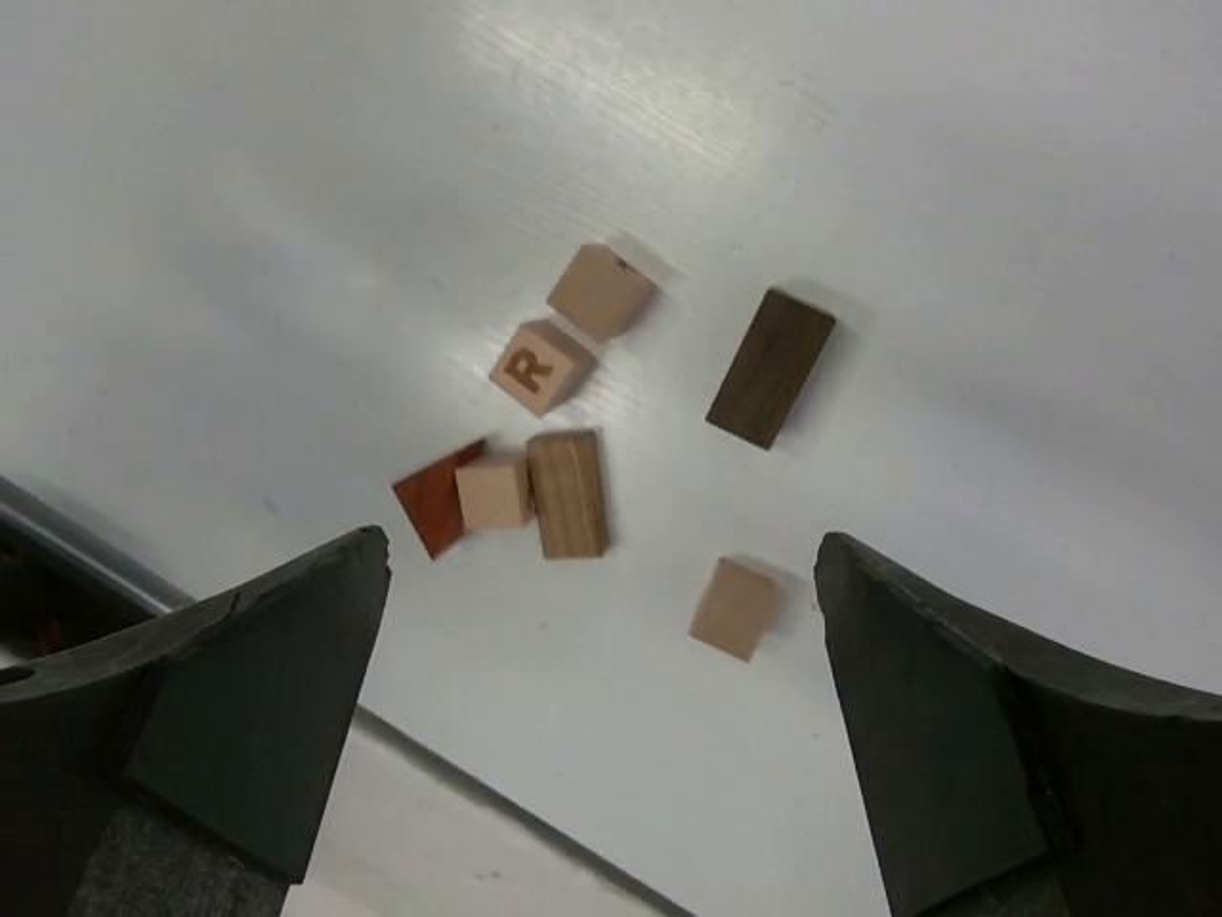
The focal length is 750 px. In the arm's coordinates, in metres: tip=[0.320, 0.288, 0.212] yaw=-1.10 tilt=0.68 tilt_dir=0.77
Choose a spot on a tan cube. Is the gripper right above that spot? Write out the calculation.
Tan cube: at (493, 486)
Going straight down, the gripper lands at: (715, 405)
Gap right in the image ≈ -0.099 m
Gap up in the image ≈ -0.040 m
Image right, in the arm's axes = (cos(yaw), sin(yaw)) = (cos(-1.10), sin(-1.10)) = (0.454, -0.891)
Image up, in the arm's axes = (-sin(yaw), cos(yaw)) = (0.891, 0.454)
Move = gap right · image right + gap up · image up = -0.099 · (0.454, -0.891) + (-0.040) · (0.891, 0.454) = (-0.081, 0.070) m
New position = tip + move = (0.320, 0.288) + (-0.081, 0.070) = (0.239, 0.358) m
Length of the move = √((-0.081)² + 0.070²) = 0.107 m
Lined up (within 0.02 m)? 0.107 ≥ 0.02, so no
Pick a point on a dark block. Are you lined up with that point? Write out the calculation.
Dark block: at (787, 335)
Going straight down, the gripper lands at: (715, 405)
Gap right in the image ≈ 0.028 m
Gap up in the image ≈ 0.029 m
Image right, in the arm's axes = (cos(yaw), sin(yaw)) = (cos(-1.10), sin(-1.10)) = (0.454, -0.891)
Image up, in the arm's axes = (-sin(yaw), cos(yaw)) = (0.891, 0.454)
Move = gap right · image right + gap up · image up = 0.028 · (0.454, -0.891) + 0.029 · (0.891, 0.454) = (0.039, -0.012) m
New position = tip + move = (0.320, 0.288) + (0.039, -0.012) = (0.359, 0.276) m
Length of the move = √(0.039² + (-0.012)²) = 0.041 m
Lined up (within 0.02 m)? 0.041 ≥ 0.02, so no
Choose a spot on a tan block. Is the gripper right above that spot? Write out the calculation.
Tan block: at (600, 295)
Going straight down, the gripper lands at: (715, 405)
Gap right in the image ≈ -0.048 m
Gap up in the image ≈ 0.045 m
Image right, in the arm's axes = (cos(yaw), sin(yaw)) = (cos(-1.10), sin(-1.10)) = (0.454, -0.891)
Image up, in the arm's axes = (-sin(yaw), cos(yaw)) = (0.891, 0.454)
Move = gap right · image right + gap up · image up = -0.048 · (0.454, -0.891) + 0.045 · (0.891, 0.454) = (0.018, 0.063) m
New position = tip + move = (0.320, 0.288) + (0.018, 0.063) = (0.338, 0.351) m
Length of the move = √(0.018² + 0.063²) = 0.066 m
Lined up (within 0.02 m)? 0.066 ≥ 0.02, so no
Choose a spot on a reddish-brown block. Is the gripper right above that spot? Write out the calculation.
Reddish-brown block: at (426, 495)
Going straight down, the gripper lands at: (715, 405)
Gap right in the image ≈ -0.134 m
Gap up in the image ≈ -0.047 m
Image right, in the arm's axes = (cos(yaw), sin(yaw)) = (cos(-1.10), sin(-1.10)) = (0.454, -0.891)
Image up, in the arm's axes = (-sin(yaw), cos(yaw)) = (0.891, 0.454)
Move = gap right · image right + gap up · image up = -0.134 · (0.454, -0.891) + (-0.047) · (0.891, 0.454) = (-0.103, 0.098) m
New position = tip + move = (0.320, 0.288) + (-0.103, 0.098) = (0.217, 0.386) m
Length of the move = √((-0.103)² + 0.098²) = 0.142 m
Lined up (within 0.02 m)? 0.142 ≥ 0.02, so no
